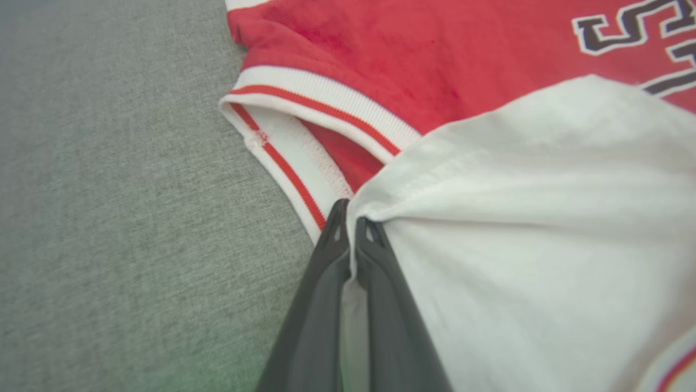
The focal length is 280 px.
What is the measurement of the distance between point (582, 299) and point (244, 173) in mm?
118

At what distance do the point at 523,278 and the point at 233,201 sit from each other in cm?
9.9

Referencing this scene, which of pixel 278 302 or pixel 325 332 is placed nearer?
pixel 325 332

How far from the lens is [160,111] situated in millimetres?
112

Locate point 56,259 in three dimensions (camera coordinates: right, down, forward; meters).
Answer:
(-0.104, 0.023, 0.092)

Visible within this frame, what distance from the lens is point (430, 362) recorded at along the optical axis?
0.182 feet

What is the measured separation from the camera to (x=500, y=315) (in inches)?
3.25

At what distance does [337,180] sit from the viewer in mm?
99

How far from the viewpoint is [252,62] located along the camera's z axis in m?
0.102

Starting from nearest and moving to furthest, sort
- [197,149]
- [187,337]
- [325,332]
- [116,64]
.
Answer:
[325,332]
[187,337]
[197,149]
[116,64]

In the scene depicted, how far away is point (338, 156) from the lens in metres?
0.100

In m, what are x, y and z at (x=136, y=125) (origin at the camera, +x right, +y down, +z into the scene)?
(-0.088, -0.030, 0.111)

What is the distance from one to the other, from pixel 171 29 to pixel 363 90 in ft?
0.367

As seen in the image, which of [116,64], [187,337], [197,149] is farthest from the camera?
[116,64]

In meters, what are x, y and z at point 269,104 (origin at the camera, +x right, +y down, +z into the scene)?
(-0.028, -0.033, 0.097)

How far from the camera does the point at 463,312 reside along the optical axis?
0.083m

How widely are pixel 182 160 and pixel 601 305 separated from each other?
15.1 centimetres

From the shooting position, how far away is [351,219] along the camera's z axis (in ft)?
0.294

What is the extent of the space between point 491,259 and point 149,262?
11.3 cm

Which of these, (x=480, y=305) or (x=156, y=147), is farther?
(x=156, y=147)

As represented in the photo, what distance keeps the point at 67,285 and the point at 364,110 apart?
12.0 cm

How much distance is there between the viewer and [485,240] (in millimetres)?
90

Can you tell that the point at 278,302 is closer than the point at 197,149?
Yes
